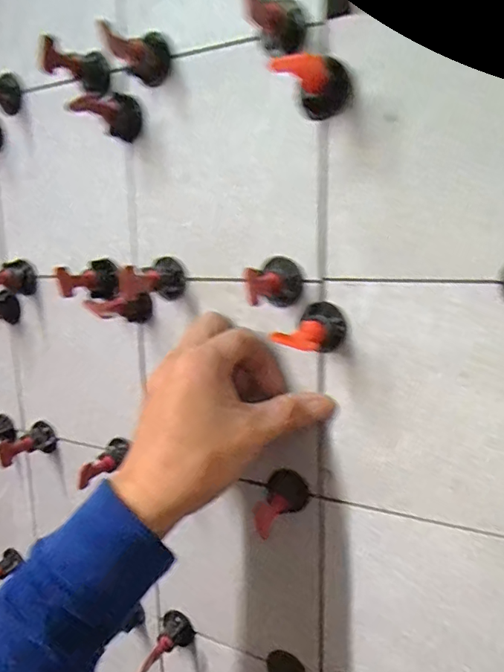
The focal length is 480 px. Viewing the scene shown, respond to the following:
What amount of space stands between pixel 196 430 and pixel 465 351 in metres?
0.159

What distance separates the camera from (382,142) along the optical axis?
0.273 m

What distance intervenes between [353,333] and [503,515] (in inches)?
5.43

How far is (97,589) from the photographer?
24.5 cm

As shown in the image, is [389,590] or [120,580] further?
[389,590]

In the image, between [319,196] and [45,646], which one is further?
[319,196]

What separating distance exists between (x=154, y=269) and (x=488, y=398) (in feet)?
0.766

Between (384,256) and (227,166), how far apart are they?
124 millimetres

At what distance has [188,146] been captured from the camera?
33.3 cm

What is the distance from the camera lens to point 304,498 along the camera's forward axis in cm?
34.1

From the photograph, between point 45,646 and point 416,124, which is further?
point 416,124

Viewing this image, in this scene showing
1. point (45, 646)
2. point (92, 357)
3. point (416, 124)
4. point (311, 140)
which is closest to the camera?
point (45, 646)

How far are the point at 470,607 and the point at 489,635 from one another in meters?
0.019

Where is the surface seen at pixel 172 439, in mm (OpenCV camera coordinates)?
(-44, 57, 262)

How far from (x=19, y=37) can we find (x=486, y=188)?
396mm

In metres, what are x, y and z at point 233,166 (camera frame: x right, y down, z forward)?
(-0.013, -0.115, 0.324)

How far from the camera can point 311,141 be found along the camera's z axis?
29.2 cm

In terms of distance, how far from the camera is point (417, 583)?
31.2 cm

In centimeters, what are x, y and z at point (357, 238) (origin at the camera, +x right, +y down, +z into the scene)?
(6.4, -5.9, 29.1)

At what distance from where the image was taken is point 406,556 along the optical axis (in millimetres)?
312

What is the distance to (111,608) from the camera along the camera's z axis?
9.96 inches

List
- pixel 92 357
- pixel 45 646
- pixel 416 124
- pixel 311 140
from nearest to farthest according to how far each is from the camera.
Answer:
pixel 45 646, pixel 416 124, pixel 311 140, pixel 92 357

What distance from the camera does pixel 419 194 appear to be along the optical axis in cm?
27.1
